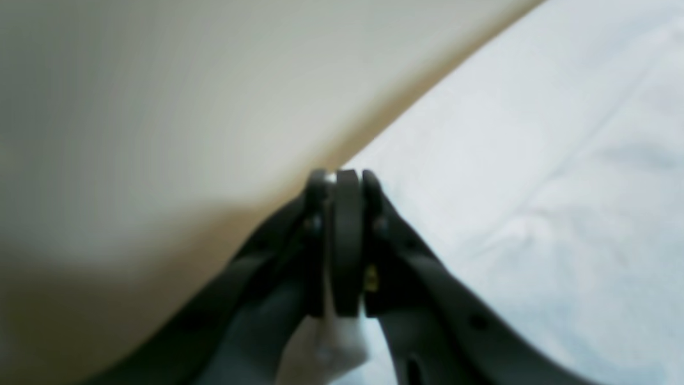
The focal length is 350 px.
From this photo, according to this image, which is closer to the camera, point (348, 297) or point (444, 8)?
point (348, 297)

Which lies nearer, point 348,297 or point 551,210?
point 348,297

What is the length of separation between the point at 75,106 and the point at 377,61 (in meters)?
0.172

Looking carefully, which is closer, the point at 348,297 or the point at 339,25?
the point at 348,297

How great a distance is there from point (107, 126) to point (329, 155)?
5.07 inches

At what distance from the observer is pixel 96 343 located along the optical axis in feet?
0.629

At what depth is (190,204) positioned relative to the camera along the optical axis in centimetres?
18.4

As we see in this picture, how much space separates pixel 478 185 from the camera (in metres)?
0.157

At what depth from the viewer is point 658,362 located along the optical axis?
14.5 cm

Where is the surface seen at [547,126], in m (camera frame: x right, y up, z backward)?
(0.090, 0.029, -0.154)

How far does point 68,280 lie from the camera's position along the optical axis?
0.196m

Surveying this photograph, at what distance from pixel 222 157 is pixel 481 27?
5.44 inches

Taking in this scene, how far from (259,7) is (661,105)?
7.39 inches

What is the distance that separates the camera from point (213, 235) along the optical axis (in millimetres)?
182

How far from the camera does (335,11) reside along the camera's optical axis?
0.172m

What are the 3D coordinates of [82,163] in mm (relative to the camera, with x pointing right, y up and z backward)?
(-148, 16, -196)

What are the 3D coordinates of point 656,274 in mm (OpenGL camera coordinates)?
(135, -35, -146)

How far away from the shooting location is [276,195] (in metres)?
0.174

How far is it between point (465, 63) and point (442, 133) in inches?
1.31

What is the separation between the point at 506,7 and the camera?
15.8 cm

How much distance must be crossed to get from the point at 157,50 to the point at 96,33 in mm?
41
